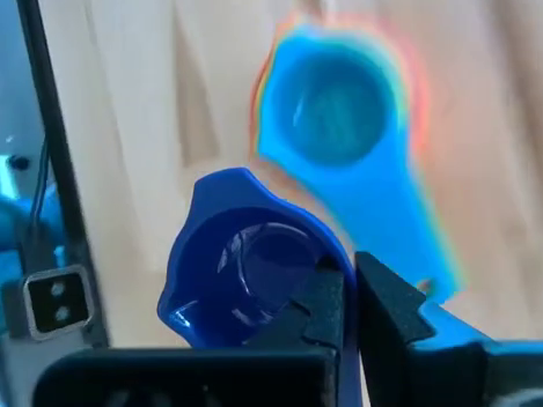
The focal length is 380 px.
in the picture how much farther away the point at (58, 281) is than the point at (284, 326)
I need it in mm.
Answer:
223
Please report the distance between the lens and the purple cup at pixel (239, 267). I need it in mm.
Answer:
121
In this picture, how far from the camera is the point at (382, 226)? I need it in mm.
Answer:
159
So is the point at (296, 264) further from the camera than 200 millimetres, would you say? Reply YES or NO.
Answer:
NO
